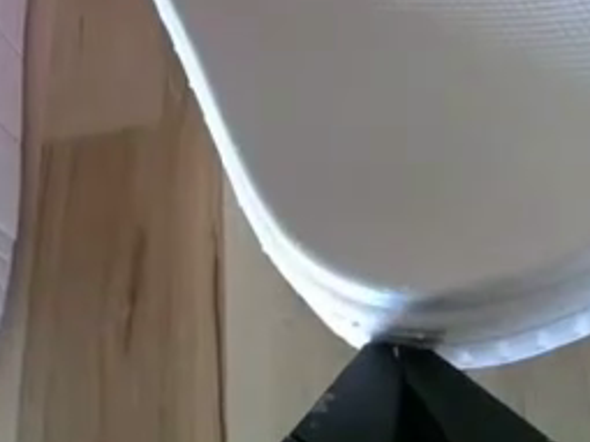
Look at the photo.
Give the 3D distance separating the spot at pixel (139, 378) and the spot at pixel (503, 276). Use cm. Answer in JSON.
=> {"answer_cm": 7.7}
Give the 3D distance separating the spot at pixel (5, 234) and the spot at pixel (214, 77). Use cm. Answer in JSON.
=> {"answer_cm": 6.2}
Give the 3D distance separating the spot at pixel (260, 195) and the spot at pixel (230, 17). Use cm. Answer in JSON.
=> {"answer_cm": 3.6}
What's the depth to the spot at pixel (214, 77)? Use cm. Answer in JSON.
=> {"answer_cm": 12.7}
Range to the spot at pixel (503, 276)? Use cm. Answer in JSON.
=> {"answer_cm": 10.2}
